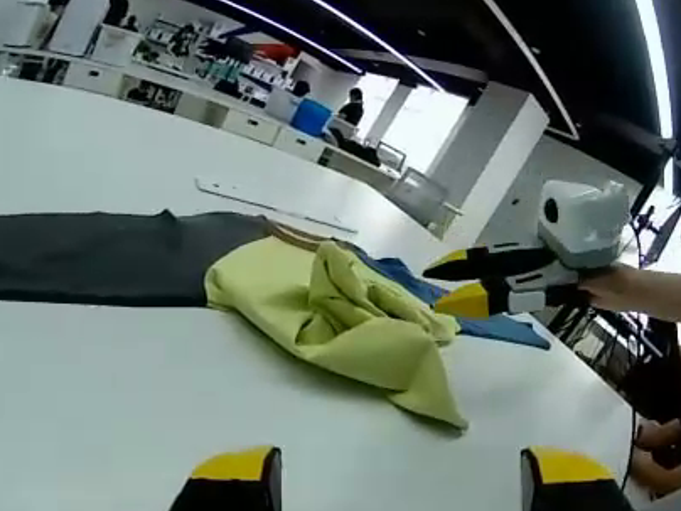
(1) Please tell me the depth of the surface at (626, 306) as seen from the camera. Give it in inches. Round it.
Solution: 11 inches
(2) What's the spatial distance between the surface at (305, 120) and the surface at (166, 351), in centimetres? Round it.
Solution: 267 centimetres
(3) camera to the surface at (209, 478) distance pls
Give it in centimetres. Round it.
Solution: 8 centimetres
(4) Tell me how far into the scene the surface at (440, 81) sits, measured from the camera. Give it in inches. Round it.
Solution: 205 inches
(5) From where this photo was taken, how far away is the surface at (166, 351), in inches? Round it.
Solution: 7 inches
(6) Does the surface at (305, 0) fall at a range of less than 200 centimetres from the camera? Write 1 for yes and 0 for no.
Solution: 0
